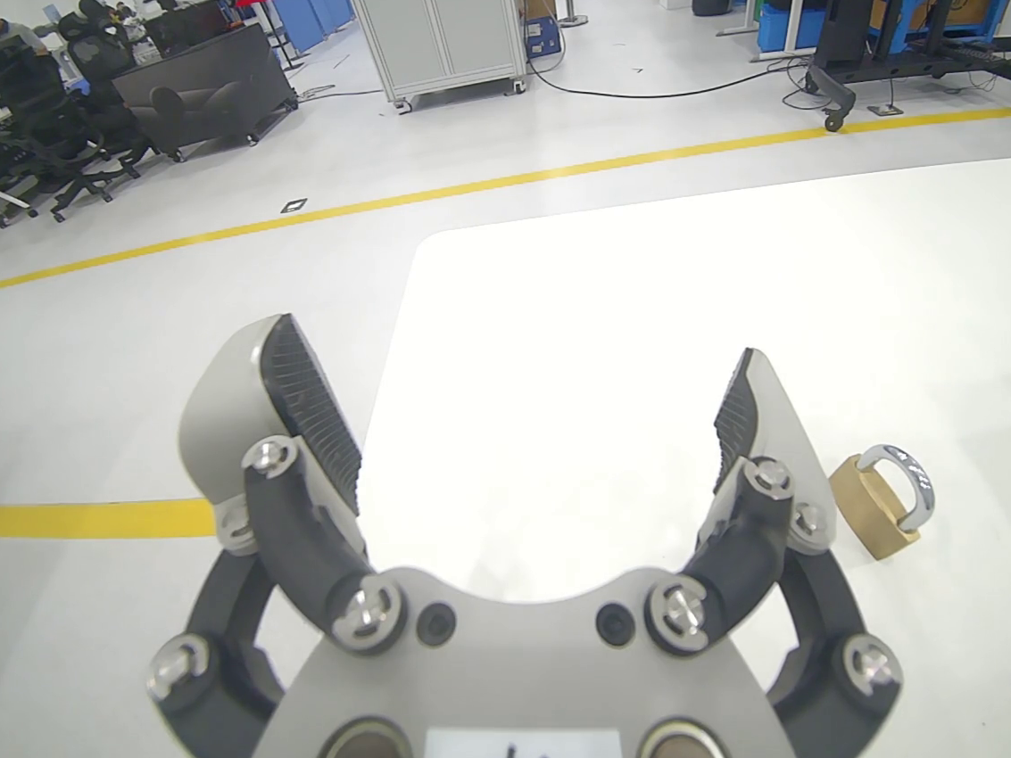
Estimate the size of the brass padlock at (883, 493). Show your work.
Physical span: about 4.4 cm
Edge pixels: (859, 456), (915, 541)
Span in the image = sqrt((915 - 859)^2 + (541 - 456)^2) = 102 px
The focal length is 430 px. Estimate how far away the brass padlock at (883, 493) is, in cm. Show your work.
Distance = focal length * physical span / span in the image = 430 * 4.4 / 102 = 18.5 cm
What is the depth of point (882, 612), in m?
0.194
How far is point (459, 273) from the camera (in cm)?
42.3
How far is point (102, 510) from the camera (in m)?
1.153
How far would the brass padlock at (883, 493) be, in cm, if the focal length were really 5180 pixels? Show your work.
Distance = focal length * physical span / span in the image = 5180 * 4.4 / 102 = 223.5 cm
